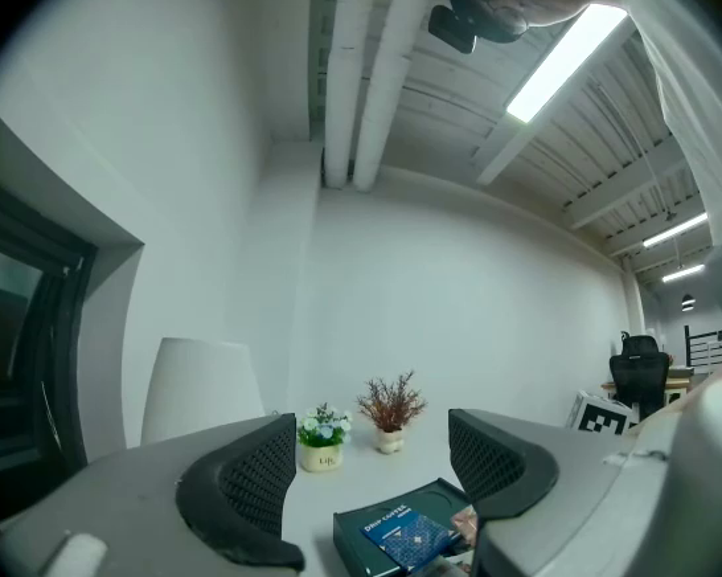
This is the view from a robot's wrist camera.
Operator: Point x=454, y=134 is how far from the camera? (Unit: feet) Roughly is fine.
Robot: 5
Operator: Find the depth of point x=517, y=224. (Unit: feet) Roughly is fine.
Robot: 5
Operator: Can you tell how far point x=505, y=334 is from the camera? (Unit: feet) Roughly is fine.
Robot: 4
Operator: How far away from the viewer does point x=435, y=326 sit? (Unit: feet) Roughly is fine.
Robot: 4
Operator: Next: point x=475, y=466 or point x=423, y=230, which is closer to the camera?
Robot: point x=475, y=466
